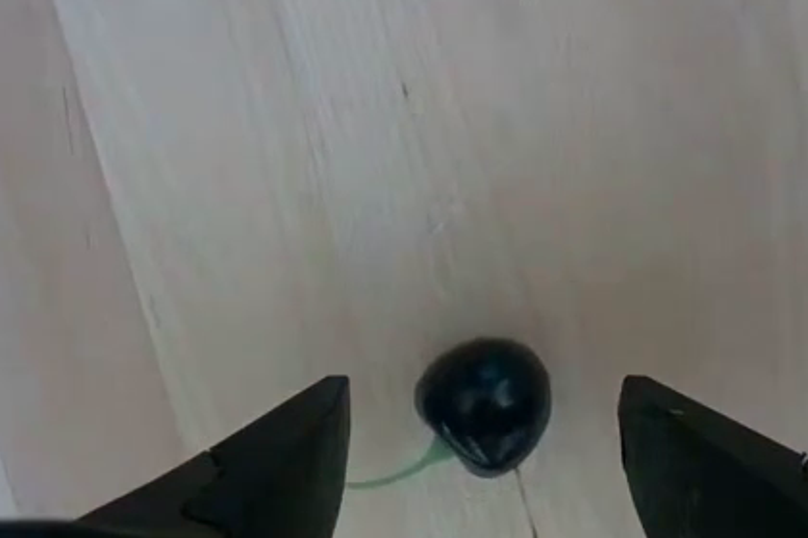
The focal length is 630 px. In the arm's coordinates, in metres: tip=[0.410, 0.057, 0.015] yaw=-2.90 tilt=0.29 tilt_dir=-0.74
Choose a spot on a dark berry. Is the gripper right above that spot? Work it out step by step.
Dark berry: pixel (483, 406)
Going straight down, the gripper lands at: (490, 405)
Error right in the image ≈ -0.001 m
Error up in the image ≈ 0.000 m
Image right, in the arm's axes = (cos(yaw), sin(yaw)) = (cos(-2.90), sin(-2.90)) = (-0.971, -0.239)
Image up, in the arm's axes = (-sin(yaw), cos(yaw)) = (0.239, -0.971)
Move = error right × image right + error up × image up = -0.001 × (-0.971, -0.239) + 0.000 × (0.239, -0.971) = (0.001, 0.000) m
Target = tip + move = (0.410, 0.057) + (0.001, 0.000) = (0.411, 0.057) m
Distance to move = √(0.001² + 0.000²) = 0.001 m
Lined up (within 0.02 m)? 0.001 < 0.02, so yes
